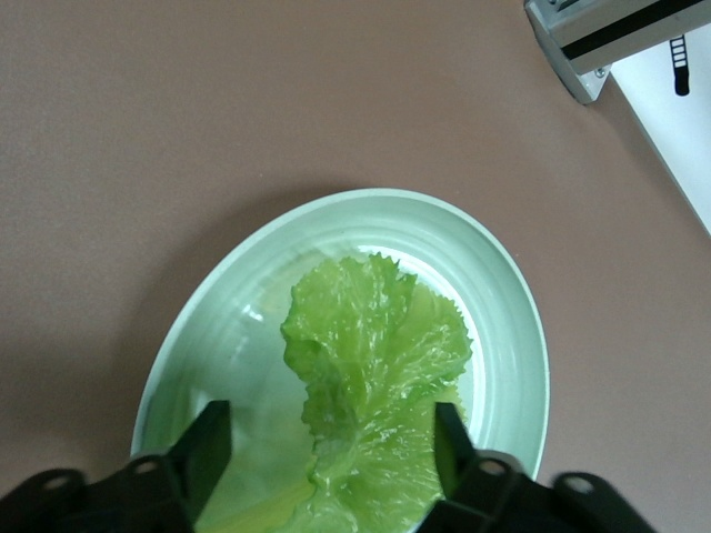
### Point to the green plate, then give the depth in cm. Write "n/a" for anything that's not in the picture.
(x=521, y=334), 22.1cm

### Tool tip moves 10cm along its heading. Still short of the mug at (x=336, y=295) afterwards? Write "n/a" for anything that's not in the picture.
n/a

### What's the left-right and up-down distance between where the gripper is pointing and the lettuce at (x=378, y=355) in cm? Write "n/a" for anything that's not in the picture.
1.8cm right; 2.5cm up

